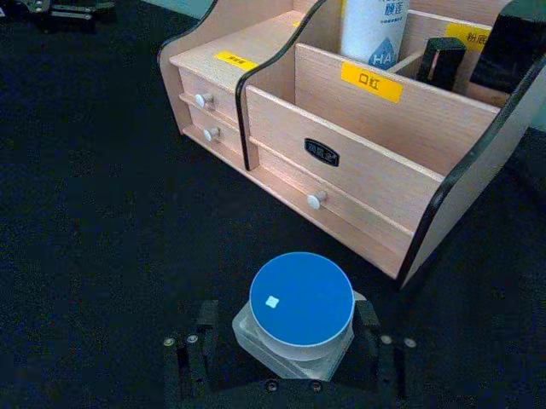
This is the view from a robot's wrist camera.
Which is the more faraway one, the spot at x=281, y=43 or the spot at x=321, y=172?
Answer: The spot at x=281, y=43.
I'd like the distance from the camera to the spot at x=479, y=318. In mm, please.
Answer: 216 mm.
For this image, determine the depth of the spot at x=240, y=392. In mm, please.
Answer: 100 mm.
What's the z-distance of the spot at x=485, y=227 from the camera (mm)?
Answer: 263 mm.
From the camera, how far is the spot at x=293, y=48 (mm)?
Answer: 274 mm.
Between the spot at x=485, y=227 and the spot at x=240, y=392, how far is it (mm)?
Answer: 245 mm.
